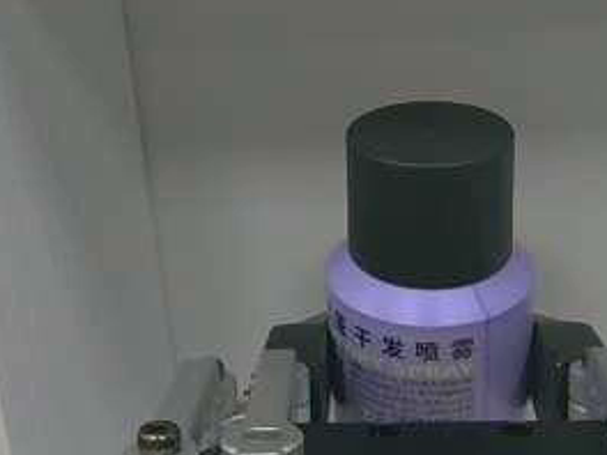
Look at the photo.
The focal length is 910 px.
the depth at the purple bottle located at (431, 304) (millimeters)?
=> 175 mm.
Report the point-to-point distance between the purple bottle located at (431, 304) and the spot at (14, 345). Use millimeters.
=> 83 mm.
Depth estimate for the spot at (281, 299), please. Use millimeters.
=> 264 mm.
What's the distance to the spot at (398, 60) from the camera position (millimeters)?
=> 239 mm.
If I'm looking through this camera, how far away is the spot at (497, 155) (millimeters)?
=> 171 mm.
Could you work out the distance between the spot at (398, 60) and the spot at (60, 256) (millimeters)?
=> 100 mm.
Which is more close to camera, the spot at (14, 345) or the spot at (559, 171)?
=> The spot at (14, 345).
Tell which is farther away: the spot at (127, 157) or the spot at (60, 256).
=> The spot at (127, 157).
